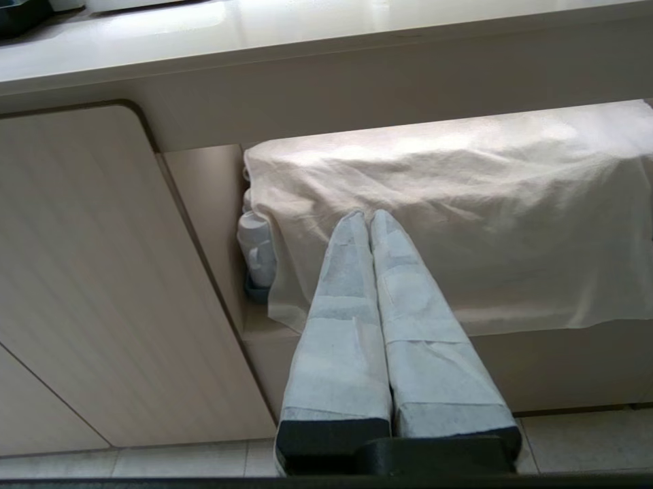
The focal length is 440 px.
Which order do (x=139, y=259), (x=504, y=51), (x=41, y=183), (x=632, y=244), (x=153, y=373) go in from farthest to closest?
(x=153, y=373) > (x=632, y=244) > (x=139, y=259) > (x=41, y=183) > (x=504, y=51)

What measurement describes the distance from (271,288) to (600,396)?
0.764 meters

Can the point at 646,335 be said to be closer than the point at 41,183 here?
No

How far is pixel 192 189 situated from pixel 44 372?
0.513 metres

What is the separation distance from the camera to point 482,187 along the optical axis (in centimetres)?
73.7

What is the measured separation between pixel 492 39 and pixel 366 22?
12.7 cm

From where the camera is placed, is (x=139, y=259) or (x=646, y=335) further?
(x=646, y=335)

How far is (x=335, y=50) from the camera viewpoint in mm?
441

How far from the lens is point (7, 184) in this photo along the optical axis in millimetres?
534

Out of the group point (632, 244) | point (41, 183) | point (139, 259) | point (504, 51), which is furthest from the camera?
point (632, 244)

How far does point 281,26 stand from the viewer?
0.484m

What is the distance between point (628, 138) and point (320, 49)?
1.907 feet

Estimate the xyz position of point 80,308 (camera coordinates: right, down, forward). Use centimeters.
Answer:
(-38.4, 10.0, 69.3)

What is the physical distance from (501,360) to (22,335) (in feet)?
2.805

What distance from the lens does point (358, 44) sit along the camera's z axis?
437 millimetres

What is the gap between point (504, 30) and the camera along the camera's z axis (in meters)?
0.429

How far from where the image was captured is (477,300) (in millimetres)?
771

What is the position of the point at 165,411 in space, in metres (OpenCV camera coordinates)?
(-0.340, 0.356, 0.935)

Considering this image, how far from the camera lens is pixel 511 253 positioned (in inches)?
29.37

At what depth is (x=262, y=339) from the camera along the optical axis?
79.5 cm

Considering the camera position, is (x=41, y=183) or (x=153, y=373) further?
(x=153, y=373)

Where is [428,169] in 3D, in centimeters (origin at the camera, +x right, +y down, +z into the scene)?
(17.7, -12.9, 76.5)

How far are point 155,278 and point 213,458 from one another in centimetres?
59.7
